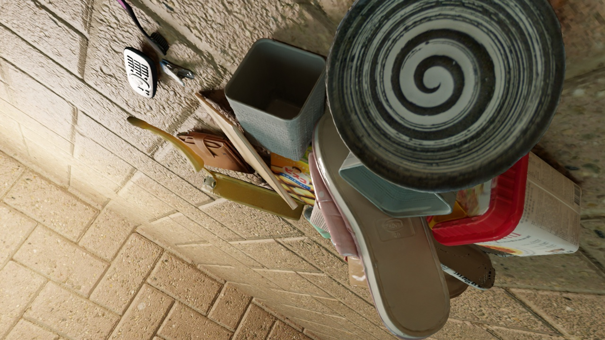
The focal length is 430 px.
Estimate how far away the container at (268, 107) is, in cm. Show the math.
Edges: (310, 51), (268, 150)
True size across the line of sight ≈ 12.7 cm
Apparent size = √((310 − 268)² + (150 − 51)²) = 108 px
Distance = focal length × true size ÷ apparent size = 430 × 12.7 ÷ 108 = 50.6 cm
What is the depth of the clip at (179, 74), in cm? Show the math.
Edges: (163, 59), (190, 79)
True size across the line of sight ≈ 4.9 cm
Apparent size = √((190 − 163)² + (79 − 59)²) = 34 px
Distance = focal length × true size ÷ apparent size = 430 × 4.9 ÷ 34 = 62.0 cm
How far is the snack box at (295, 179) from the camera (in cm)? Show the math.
Edges: (310, 146), (310, 206)
True size across the line of sight ≈ 9.1 cm
Apparent size = 206 − 146 = 60 px
Distance = focal length × true size ÷ apparent size = 430 × 9.1 ÷ 60 = 65.2 cm
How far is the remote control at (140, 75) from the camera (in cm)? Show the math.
Edges: (137, 49), (145, 97)
True size across the line of sight ≈ 7.7 cm
Apparent size = √((145 − 137)² + (97 − 49)²) = 49 px
Distance = focal length × true size ÷ apparent size = 430 × 7.7 ÷ 49 = 67.6 cm
